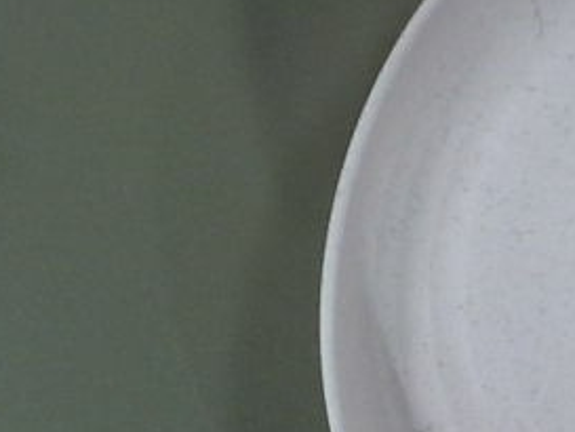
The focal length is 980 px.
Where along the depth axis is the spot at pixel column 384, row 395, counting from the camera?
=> approximately 22.2 centimeters
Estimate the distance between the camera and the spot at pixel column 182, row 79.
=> approximately 22.1 centimeters
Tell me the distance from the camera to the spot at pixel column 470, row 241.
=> approximately 22.8 centimeters
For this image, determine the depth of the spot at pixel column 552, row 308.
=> approximately 23.5 centimeters
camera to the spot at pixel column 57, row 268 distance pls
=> approximately 22.4 centimeters
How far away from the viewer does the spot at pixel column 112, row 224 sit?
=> approximately 22.4 centimeters
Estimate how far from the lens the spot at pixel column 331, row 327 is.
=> approximately 20.3 centimeters
